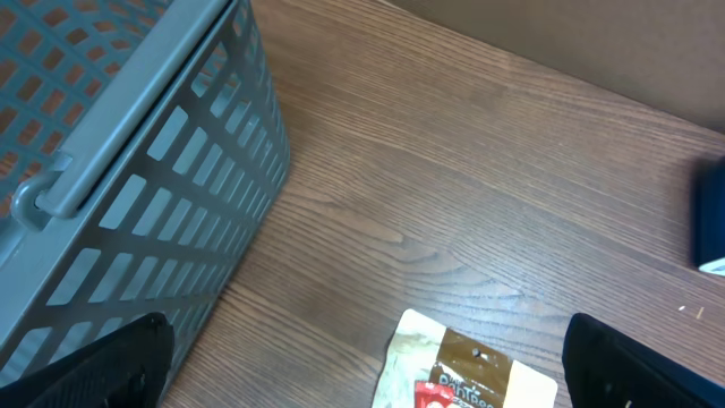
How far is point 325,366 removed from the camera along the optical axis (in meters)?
0.36

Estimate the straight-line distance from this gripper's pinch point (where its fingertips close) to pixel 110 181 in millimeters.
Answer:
126

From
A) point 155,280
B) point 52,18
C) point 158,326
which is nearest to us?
point 158,326

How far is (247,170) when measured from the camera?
29.9 centimetres

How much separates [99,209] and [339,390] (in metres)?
0.28

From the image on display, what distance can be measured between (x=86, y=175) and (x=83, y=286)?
0.201 feet

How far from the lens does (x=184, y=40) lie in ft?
0.53

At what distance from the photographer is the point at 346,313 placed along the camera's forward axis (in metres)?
0.37

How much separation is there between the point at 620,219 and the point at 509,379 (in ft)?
0.67

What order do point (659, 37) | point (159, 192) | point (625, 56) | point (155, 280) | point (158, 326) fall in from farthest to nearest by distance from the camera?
point (625, 56) → point (659, 37) → point (155, 280) → point (159, 192) → point (158, 326)

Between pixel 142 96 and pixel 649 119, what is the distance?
0.49 m

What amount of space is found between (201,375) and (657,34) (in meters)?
0.55

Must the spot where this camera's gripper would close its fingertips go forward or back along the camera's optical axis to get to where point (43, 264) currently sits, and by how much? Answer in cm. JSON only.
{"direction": "forward", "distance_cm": 4.7}

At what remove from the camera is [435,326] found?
36.3 cm

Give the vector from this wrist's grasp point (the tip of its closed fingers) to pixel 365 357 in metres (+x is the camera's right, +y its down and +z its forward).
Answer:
(0.003, 0.117, 0.266)

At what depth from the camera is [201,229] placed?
0.876 feet

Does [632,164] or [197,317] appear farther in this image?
[632,164]

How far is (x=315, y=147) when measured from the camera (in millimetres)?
421

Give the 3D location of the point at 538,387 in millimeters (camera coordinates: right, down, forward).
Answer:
(165, 171, 342)

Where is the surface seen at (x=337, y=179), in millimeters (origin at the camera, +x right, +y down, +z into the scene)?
(-29, -28, 409)

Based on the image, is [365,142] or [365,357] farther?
[365,142]

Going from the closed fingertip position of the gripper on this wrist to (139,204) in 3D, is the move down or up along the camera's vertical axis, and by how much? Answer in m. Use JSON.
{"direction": "up", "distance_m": 0.034}

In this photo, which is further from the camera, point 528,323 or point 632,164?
point 632,164

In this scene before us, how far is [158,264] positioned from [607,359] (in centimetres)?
23.7

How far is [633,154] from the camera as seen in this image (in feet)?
1.31

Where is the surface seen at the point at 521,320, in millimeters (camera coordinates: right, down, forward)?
(156, 114, 362)

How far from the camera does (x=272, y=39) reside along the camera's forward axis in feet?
1.51
